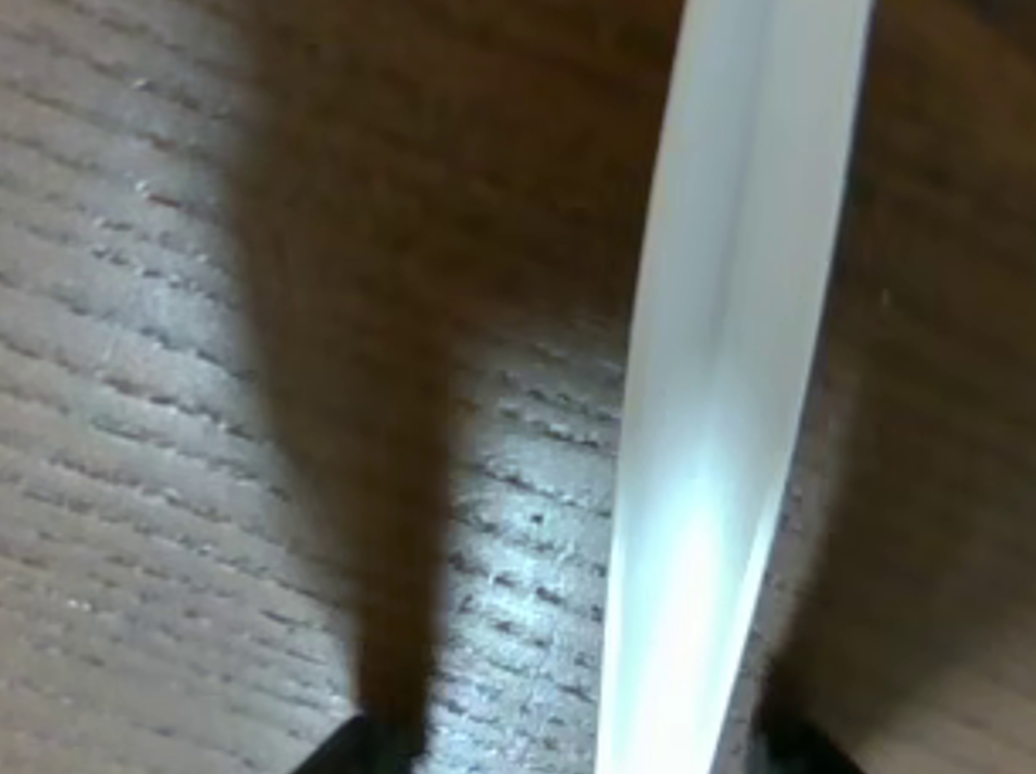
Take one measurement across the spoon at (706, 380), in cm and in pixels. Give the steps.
Actual size ~ 1.2 cm
Opposite edges: (630, 368), (801, 395)
Apparent size = sqrt((801 - 630)**2 + (395 - 368)**2) = 173 px
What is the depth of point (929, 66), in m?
0.066
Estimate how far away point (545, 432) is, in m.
0.080
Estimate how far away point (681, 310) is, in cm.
7.2
